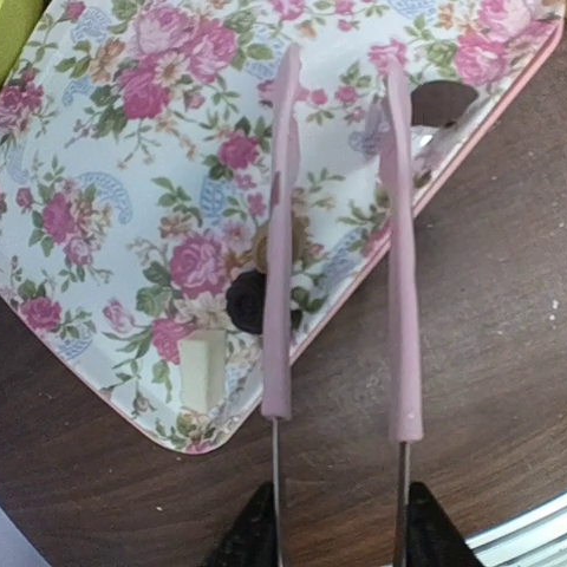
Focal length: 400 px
Relative to my fingertips, how far to the side is the floral tray at column 112, row 209? left 0.111 m
How should the TCP move vertically in its camera image, up or down, to point straight at the floral tray at column 112, row 209? up
